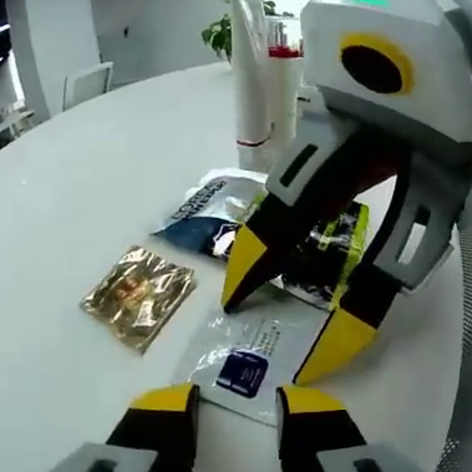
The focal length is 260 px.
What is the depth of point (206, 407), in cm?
12.1
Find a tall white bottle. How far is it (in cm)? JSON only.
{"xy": [252, 71], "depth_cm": 17.8}
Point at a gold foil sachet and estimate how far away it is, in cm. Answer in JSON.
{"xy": [140, 297], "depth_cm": 16.8}
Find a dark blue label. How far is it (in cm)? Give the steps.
Location: (243, 361)
Edge pixels: (224, 363), (262, 380)
Size in pixels = √((262 − 224)² + (380 − 363)²) = 42 px
Physical size ≈ 2.2 cm
Depth = focal length × physical size ÷ size in pixels = 260 × 2.2 ÷ 42 = 13.6 cm
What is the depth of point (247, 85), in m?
0.19
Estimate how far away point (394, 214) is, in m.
0.10
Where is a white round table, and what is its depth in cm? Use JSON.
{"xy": [8, 333], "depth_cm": 15.1}
